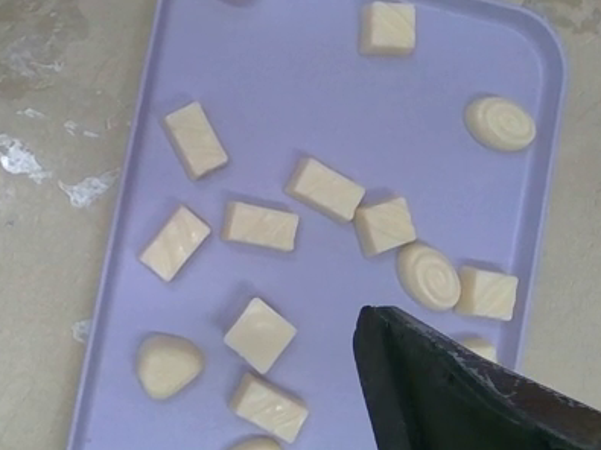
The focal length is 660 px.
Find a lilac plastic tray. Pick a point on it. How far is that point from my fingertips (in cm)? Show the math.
Where the fingertips would meet: pixel (171, 320), depth ≈ 14.8 cm
Lilac plastic tray: pixel (256, 55), depth ≈ 33.3 cm
Forward = object depth − fingertip depth = 33.3 − 14.8 = 18.5 cm
Right of the fingertips ≈ 3.3 cm
Down from the fingertips ≈ -10.4 cm
Straight-line distance = √(forward² + right² + down²) = √(18.5² + 3.3² + (-10.4)²) = 21.5 cm
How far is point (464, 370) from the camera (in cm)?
10.9
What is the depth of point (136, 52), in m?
0.33
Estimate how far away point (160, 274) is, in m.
0.31
